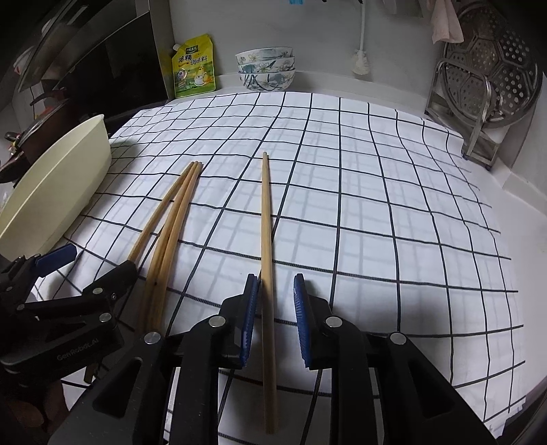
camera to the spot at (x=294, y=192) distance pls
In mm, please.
181mm
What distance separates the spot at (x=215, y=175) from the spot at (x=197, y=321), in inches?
5.6in
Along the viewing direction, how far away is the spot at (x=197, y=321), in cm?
11.6cm
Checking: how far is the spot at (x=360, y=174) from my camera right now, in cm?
19.6cm
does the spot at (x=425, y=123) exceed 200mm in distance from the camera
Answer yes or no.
yes
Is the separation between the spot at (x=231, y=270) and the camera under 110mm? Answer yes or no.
no
